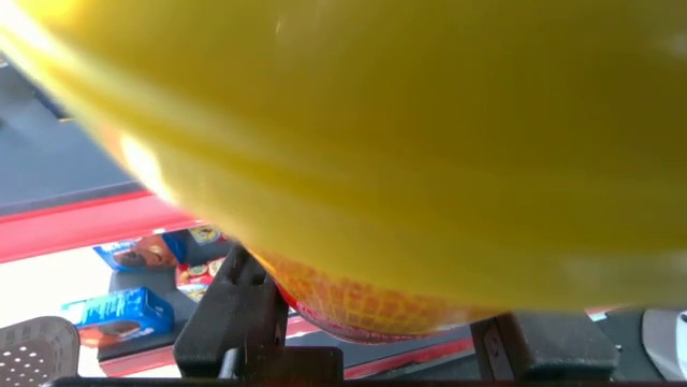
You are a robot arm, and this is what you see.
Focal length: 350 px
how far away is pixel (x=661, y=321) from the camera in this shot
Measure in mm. Approximately 300 millimeters.
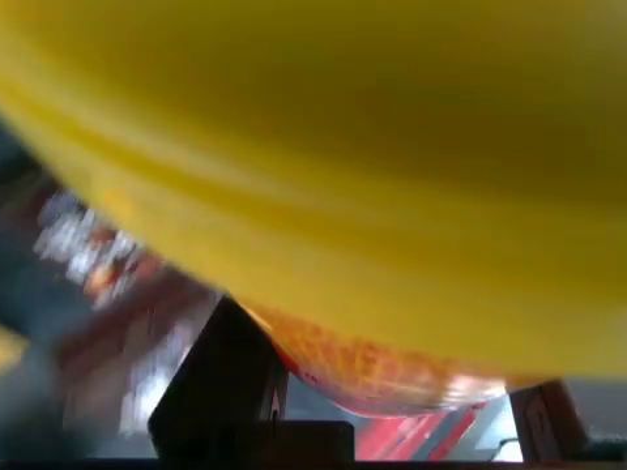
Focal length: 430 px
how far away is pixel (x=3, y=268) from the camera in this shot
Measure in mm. Approximately 381 millimeters.
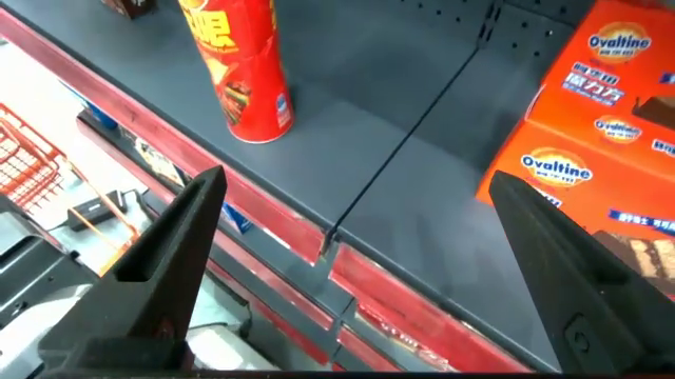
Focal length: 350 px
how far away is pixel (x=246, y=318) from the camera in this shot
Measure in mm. Approximately 1102 millimeters.
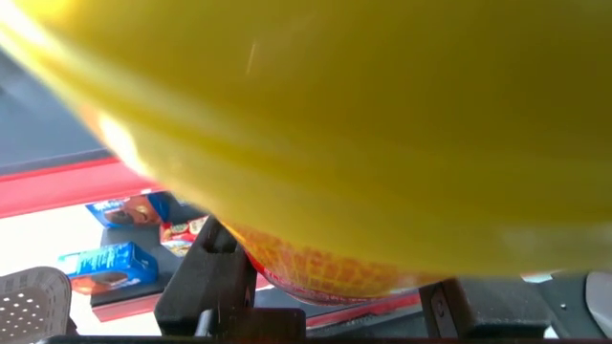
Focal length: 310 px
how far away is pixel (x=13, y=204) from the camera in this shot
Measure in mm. Approximately 277 millimeters.
